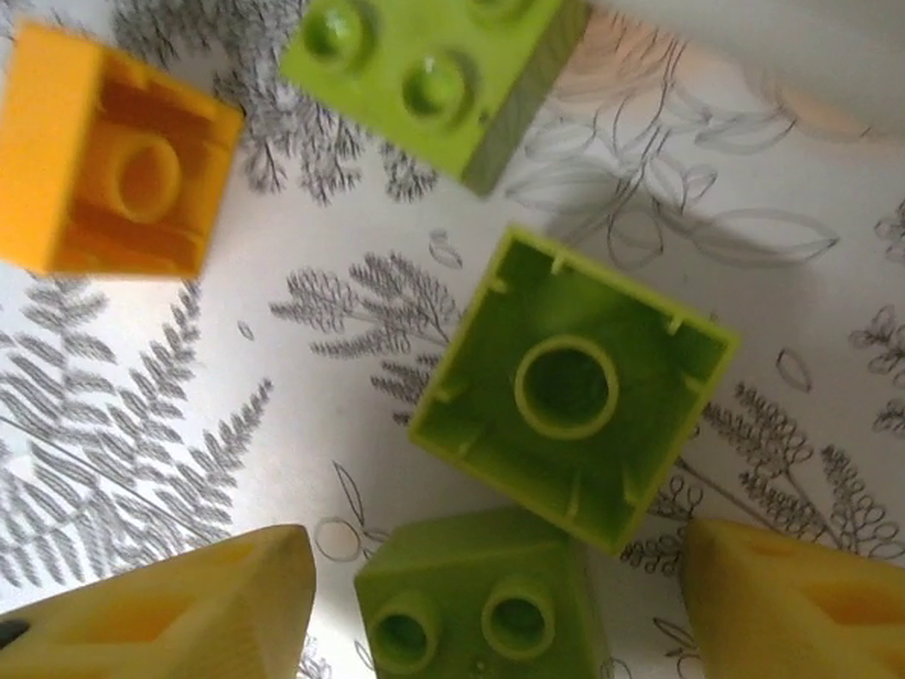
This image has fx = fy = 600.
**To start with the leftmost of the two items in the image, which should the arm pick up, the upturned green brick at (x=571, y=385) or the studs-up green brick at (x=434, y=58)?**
The studs-up green brick

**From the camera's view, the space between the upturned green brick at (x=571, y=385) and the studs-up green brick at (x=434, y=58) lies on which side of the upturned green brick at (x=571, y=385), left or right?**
Left

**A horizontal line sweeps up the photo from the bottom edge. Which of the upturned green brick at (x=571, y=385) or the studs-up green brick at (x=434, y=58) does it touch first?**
The upturned green brick

